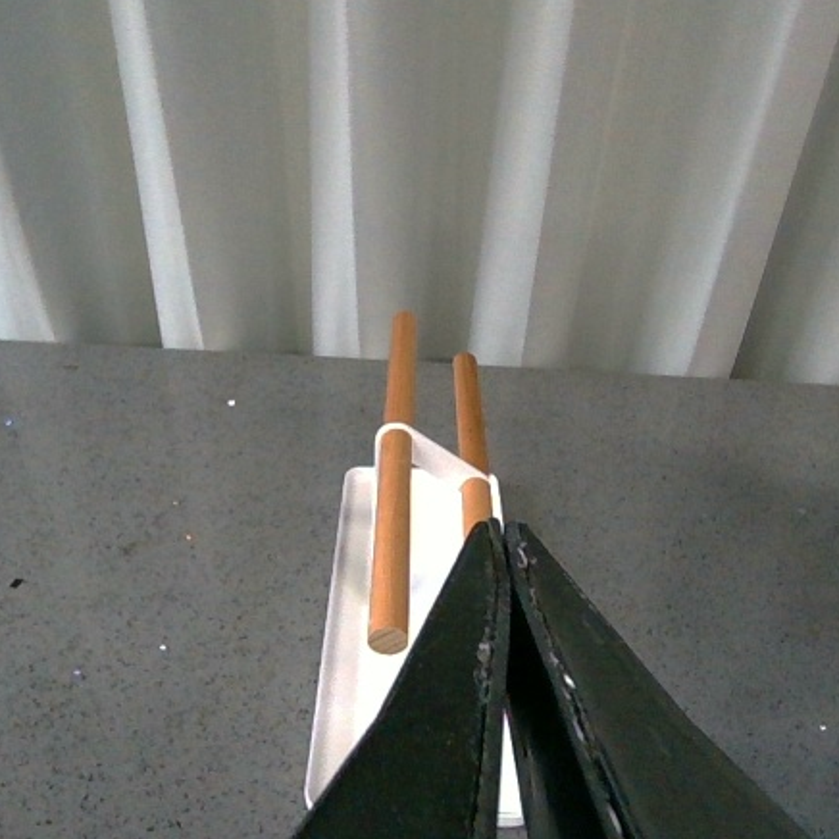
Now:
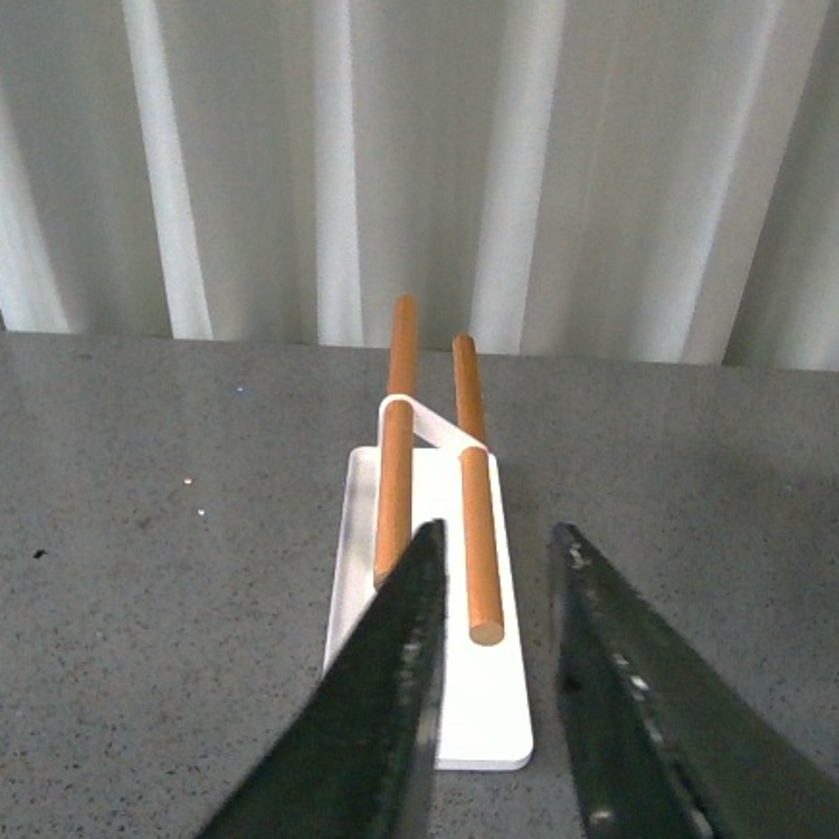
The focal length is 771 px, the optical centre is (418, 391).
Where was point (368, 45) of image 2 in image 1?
[366, 46]
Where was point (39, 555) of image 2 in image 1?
[17, 584]
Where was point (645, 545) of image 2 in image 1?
[654, 574]
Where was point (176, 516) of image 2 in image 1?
[162, 541]
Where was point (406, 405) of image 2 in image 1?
[405, 434]
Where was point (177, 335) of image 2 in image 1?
[167, 345]
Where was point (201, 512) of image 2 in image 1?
[188, 537]
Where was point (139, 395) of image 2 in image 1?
[126, 409]
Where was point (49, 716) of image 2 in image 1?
[21, 765]
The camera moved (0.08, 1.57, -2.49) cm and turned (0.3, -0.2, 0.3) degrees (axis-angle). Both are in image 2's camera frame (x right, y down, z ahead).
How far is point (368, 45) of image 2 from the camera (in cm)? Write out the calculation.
In image 1: (366, 46)
Lens distortion: small
Without the rotation = (366, 46) rotated by (-0.3, 0.2, -0.3) degrees = (367, 51)
Shift in y = 51 − 45 = 6 px, too small to triangulate
Depth ≈ 56.8 cm
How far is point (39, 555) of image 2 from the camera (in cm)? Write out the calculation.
In image 1: (17, 584)
Lens distortion: small
Without the rotation = (17, 584) rotated by (-0.3, 0.2, -0.3) degrees = (21, 590)
Shift in y = 590 − 555 = 35 px
Pixels from centre = 590 − 391 = 199 px
Depth = (focal length × move down − pixels from centre × move ahead) / shift = (771 × 1.57 − 199 × (-2.49)) / 35 = (1210.47 − (-495.51)) / 35 = 1705.98 / 35 = 48.7 cm
